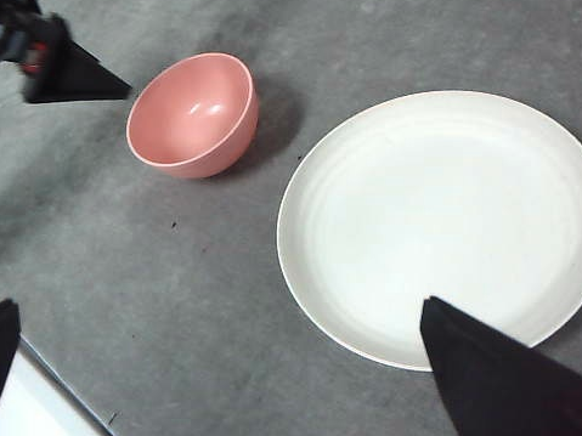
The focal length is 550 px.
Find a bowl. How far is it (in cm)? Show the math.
Pixel: (195, 115)
Edge pixels: (127, 140), (257, 97)
Apparent size = √((257 − 127)² + (140 − 97)²) = 137 px
True size ≈ 12.1 cm
Distance from the camera = focal length × true size / apparent size = 550 × 12.1 / 137 = 48.6 cm
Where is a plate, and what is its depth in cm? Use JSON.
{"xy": [457, 197], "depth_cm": 37.1}
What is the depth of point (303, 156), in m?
0.454
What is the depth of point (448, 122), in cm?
39.5
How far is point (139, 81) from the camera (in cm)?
60.5
